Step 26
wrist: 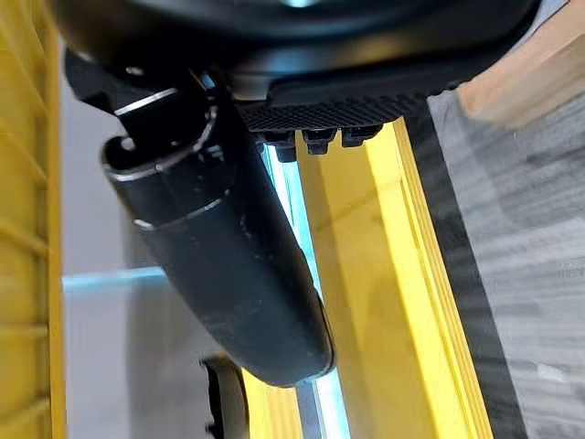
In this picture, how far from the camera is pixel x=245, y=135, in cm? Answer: around 5.9 cm
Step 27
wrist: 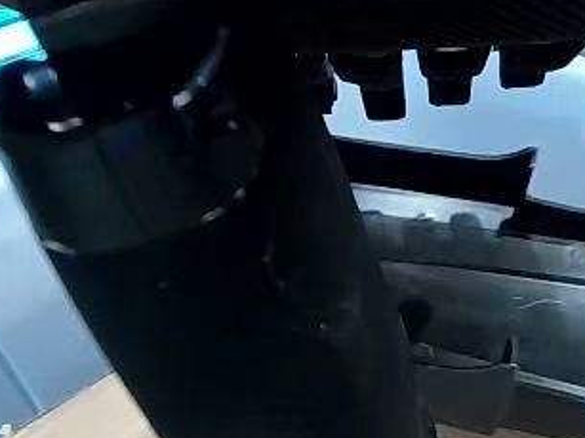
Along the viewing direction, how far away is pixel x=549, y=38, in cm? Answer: around 6.3 cm
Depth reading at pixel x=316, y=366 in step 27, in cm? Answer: around 6.2 cm
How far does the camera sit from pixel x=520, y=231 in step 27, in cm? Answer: around 25.4 cm
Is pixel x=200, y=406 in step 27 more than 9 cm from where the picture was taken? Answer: no
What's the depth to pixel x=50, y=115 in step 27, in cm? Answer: around 5.0 cm
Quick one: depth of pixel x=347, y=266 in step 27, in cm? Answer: around 6.3 cm
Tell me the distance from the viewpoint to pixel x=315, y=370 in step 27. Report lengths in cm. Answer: around 6.2 cm
